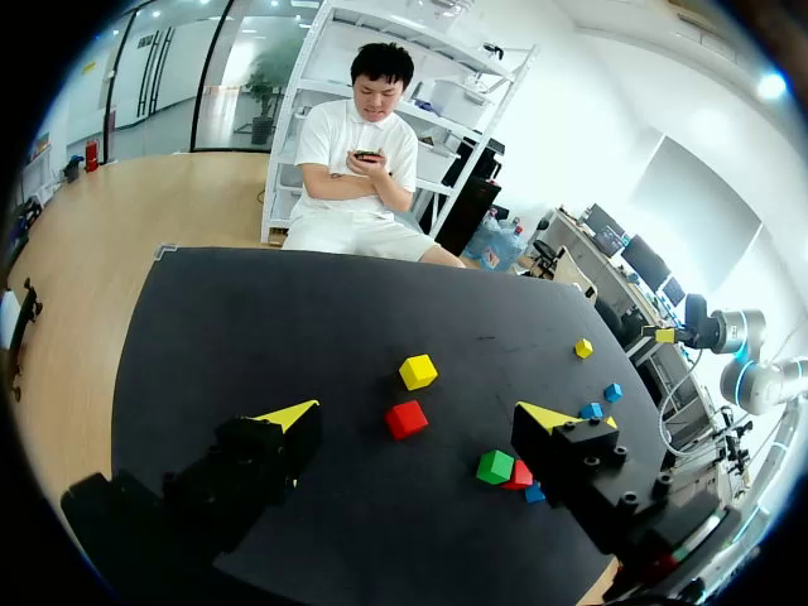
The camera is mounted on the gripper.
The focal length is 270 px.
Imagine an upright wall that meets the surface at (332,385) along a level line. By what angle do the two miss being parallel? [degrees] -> 90
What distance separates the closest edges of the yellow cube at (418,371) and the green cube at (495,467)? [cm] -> 11.1
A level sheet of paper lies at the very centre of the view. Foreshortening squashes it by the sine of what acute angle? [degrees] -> 41
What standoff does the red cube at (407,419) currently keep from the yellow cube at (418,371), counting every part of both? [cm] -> 2.7
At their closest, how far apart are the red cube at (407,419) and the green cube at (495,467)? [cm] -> 8.5
